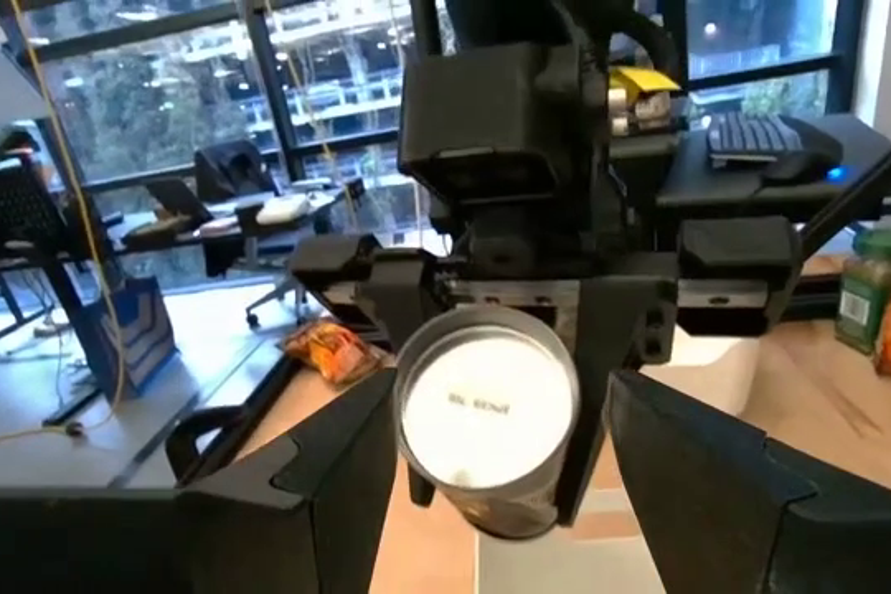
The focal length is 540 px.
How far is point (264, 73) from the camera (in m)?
3.02
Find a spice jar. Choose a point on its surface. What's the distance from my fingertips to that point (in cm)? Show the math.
Where the fingertips would meet: pixel (491, 395), depth ≈ 11.0 cm
Spice jar: pixel (886, 246), depth ≈ 44.8 cm
Ahead = object depth − fingertip depth = 44.8 − 11.0 = 33.8 cm
Right of the fingertips ≈ 36.7 cm
Down from the fingertips ≈ -6.6 cm
Straight-line distance = √(ahead² + right² + down²) = √(33.8² + 36.7² + (-6.6)²) = 50.3 cm
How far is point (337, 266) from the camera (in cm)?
20.8
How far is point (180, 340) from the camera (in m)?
3.02
